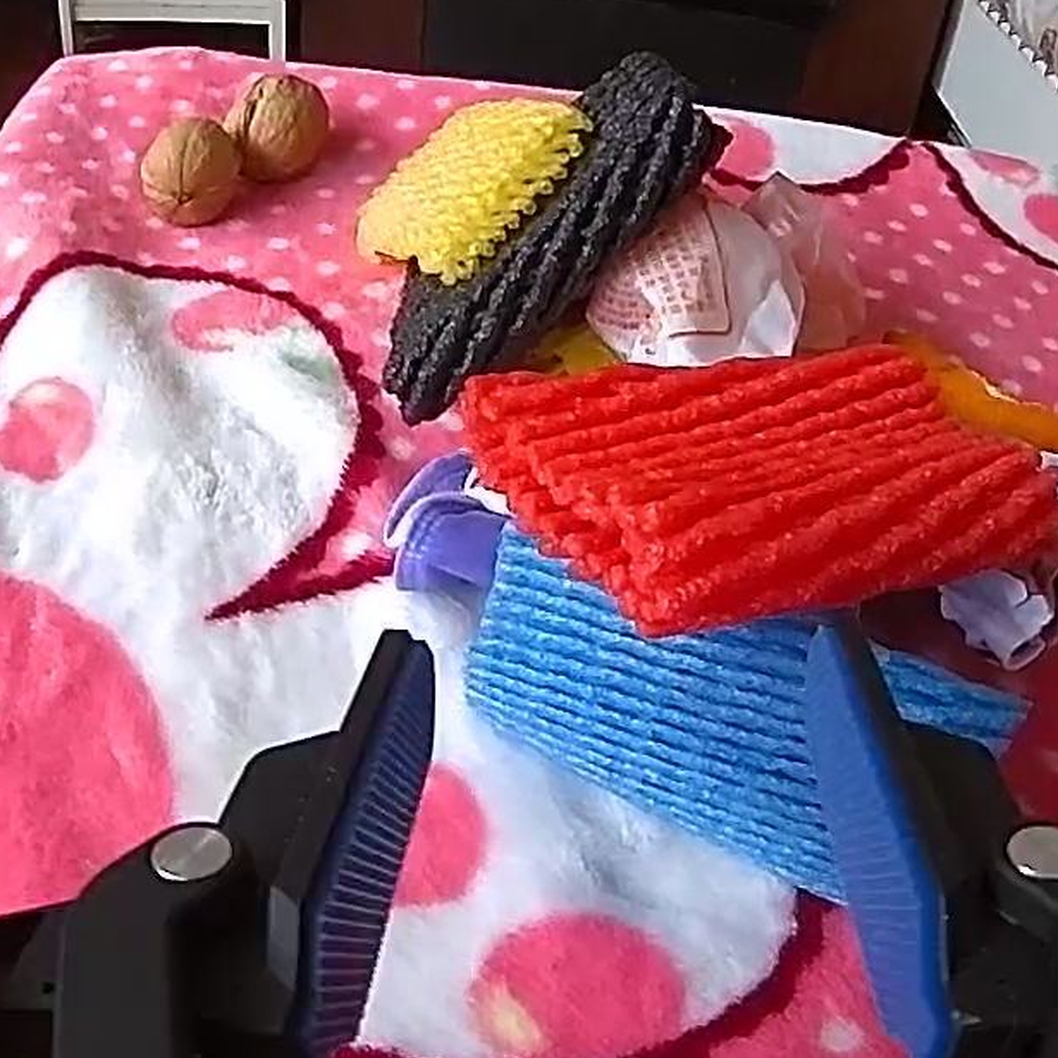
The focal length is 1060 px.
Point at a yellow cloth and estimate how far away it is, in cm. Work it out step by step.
Pixel: (470, 186)
Edges: (398, 263), (543, 100)
Size in pixels = sqrt((543 - 398)**2 + (263 - 100)**2) = 218 px
True size ~ 5.5 cm
Distance = focal length * true size / size in pixels = 1060 * 5.5 / 218 = 26.7 cm
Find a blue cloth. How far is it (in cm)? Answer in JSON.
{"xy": [668, 711], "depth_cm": 16.9}
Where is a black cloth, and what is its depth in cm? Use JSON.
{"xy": [547, 264], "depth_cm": 22.3}
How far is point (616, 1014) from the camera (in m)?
0.15
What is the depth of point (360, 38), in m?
1.40
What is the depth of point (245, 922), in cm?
7.4
